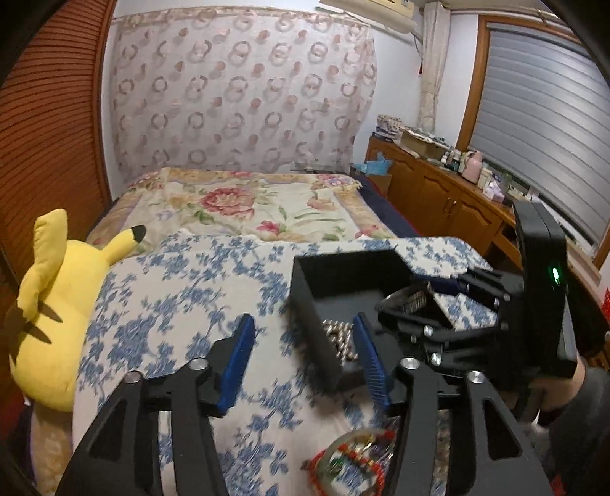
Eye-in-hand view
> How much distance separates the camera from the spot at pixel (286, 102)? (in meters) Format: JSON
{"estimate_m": 1.631}
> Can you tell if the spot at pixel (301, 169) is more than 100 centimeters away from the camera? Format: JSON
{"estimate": true}
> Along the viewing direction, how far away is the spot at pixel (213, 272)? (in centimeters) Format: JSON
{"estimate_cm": 27.6}
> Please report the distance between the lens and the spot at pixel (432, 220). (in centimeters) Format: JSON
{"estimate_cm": 146.6}
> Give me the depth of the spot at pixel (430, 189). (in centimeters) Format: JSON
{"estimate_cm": 144.4}
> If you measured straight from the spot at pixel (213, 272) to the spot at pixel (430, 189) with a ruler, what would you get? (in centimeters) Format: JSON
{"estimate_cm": 162.5}
